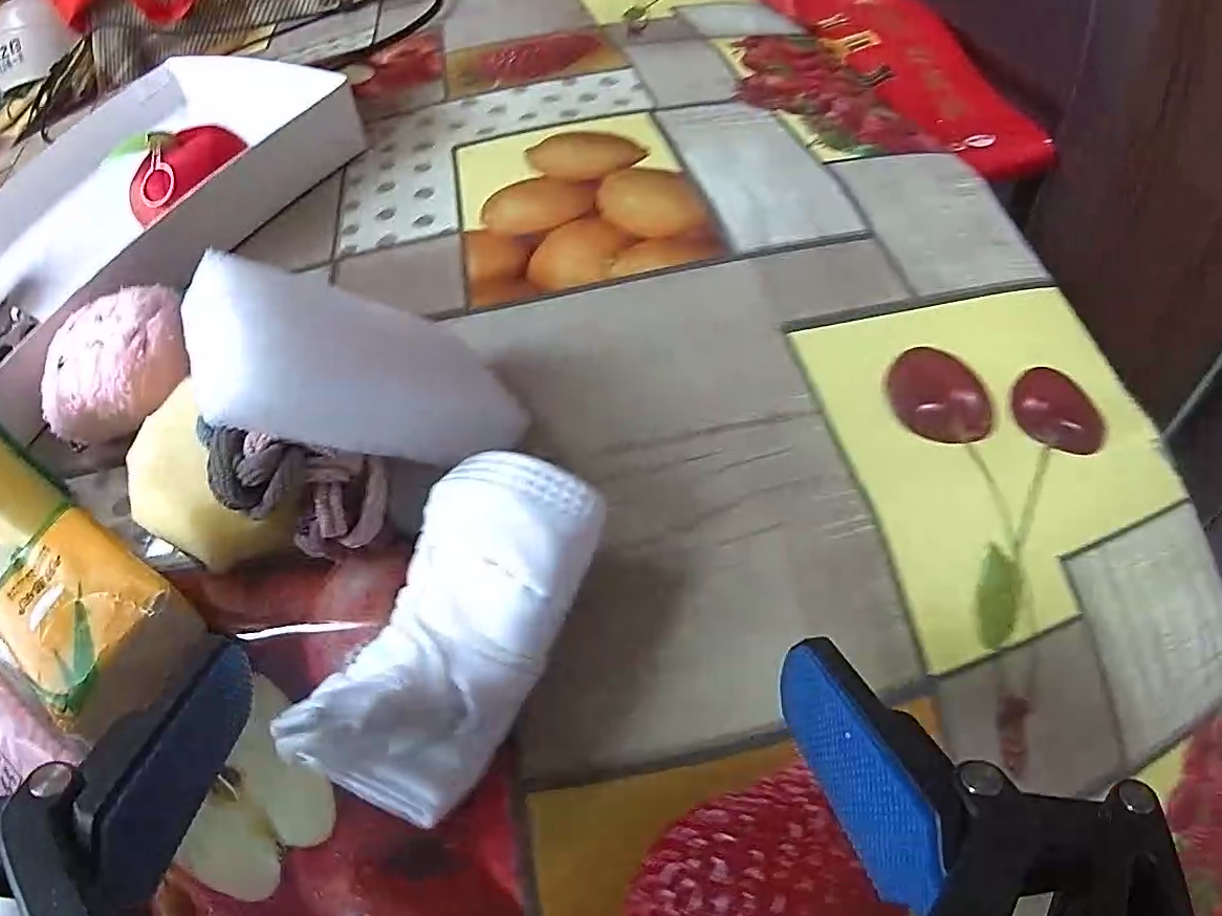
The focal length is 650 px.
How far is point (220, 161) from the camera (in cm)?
25.0
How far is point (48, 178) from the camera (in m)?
0.347
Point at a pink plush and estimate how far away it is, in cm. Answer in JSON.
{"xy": [117, 353], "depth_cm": 18.9}
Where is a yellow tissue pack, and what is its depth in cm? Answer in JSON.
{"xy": [94, 627], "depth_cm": 14.2}
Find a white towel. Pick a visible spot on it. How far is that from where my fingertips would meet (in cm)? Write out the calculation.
Where the fingertips would meet: at (522, 630), depth ≈ 12.9 cm
White towel: at (409, 726), depth ≈ 12.3 cm
Forward = object depth − fingertip depth = 12.3 − 12.9 = -0.6 cm
Right of the fingertips ≈ -2.3 cm
Down from the fingertips ≈ 2.0 cm
Straight-line distance = √(forward² + right² + down²) = √((-0.6)² + (-2.3)² + 2.0²) = 3.1 cm
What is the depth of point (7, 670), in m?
0.145
